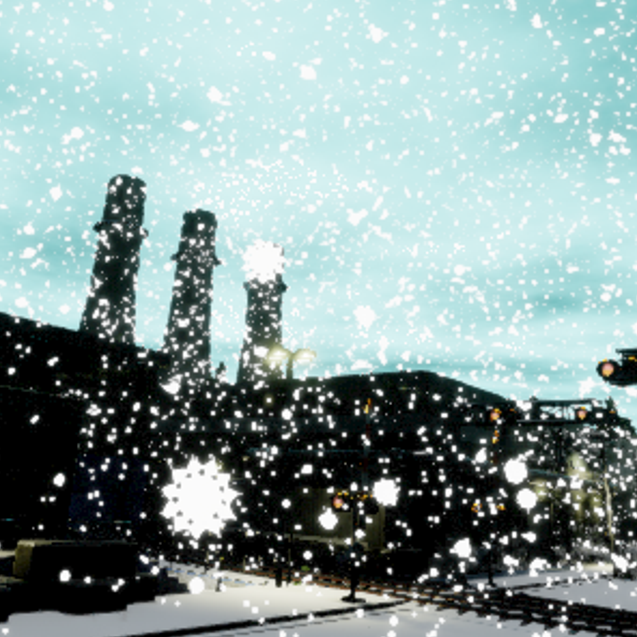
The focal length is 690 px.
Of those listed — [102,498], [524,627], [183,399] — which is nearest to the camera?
[524,627]

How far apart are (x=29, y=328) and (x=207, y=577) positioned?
14010mm

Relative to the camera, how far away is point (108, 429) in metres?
35.6

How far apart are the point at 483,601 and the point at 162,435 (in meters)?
30.0

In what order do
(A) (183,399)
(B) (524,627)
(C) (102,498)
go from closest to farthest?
(B) (524,627)
(C) (102,498)
(A) (183,399)

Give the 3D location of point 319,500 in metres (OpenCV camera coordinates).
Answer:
(-0.17, 9.50, 37.50)

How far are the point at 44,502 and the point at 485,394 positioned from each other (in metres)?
30.8

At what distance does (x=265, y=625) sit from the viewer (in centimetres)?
2213

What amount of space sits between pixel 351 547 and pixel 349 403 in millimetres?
16499

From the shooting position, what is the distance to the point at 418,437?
40.0m

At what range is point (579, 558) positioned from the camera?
5769 centimetres

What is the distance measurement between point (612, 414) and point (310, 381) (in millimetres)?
18021

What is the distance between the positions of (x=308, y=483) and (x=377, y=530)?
9.49 metres

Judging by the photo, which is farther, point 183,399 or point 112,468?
point 183,399

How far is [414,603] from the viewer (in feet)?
93.9

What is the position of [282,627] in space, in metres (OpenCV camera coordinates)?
(-1.24, 9.47, 22.22)

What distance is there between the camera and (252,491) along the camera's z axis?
40311 mm

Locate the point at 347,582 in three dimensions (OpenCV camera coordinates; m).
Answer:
(1.11, 11.98, 33.03)

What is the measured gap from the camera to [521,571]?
47.1 metres

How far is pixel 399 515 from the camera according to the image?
1418 inches

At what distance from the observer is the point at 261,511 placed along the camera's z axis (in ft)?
130

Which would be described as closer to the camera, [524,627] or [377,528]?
[524,627]
